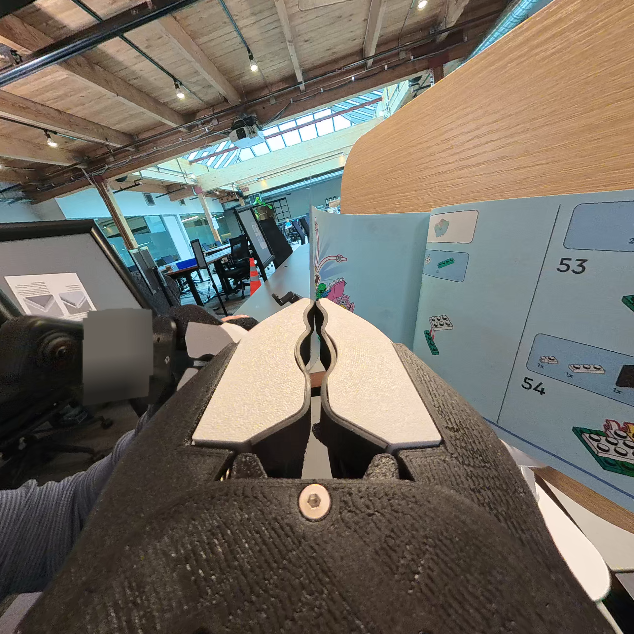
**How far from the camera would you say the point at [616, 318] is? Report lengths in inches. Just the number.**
4.1

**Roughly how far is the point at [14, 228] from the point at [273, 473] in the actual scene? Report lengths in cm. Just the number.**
53.6

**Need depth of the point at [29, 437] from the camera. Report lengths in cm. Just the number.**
158.1

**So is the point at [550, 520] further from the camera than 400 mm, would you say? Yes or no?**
No.

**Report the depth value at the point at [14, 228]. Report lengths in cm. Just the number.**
41.1

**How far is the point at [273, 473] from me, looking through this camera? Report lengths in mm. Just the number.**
330

